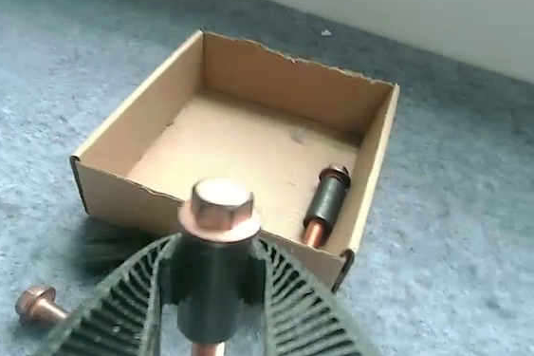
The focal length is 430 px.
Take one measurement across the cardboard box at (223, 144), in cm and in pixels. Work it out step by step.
Physical span ≈ 15.1 cm
Edges: (113, 112), (373, 189)
Span in pixels = √((373 − 113)² + (189 − 112)²) = 271 px
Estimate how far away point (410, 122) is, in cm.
34.4
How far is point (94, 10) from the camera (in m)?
0.440
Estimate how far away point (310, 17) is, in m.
0.463
